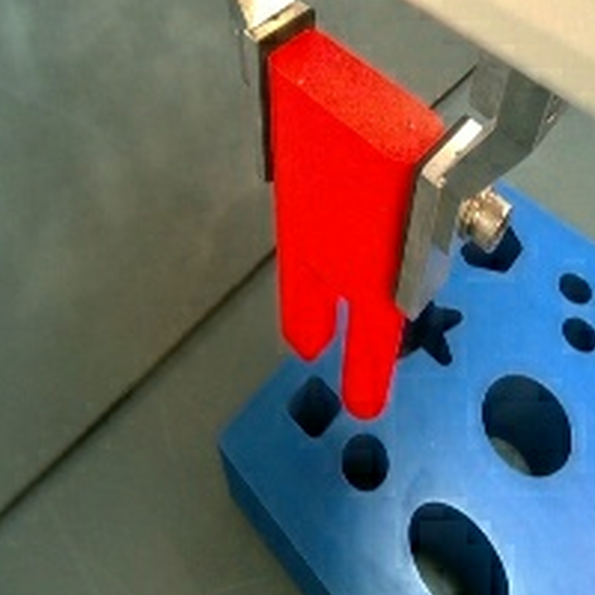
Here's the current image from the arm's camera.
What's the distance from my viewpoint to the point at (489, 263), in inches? Looks like 12.1 in.
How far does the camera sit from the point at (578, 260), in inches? About 10.8 in.
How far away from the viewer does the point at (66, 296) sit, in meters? 0.277 m from the camera.
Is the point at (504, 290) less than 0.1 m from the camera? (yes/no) No.
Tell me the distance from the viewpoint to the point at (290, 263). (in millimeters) 168 mm from the camera.
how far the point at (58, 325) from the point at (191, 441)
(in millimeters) Roughly 93 mm in a straight line.
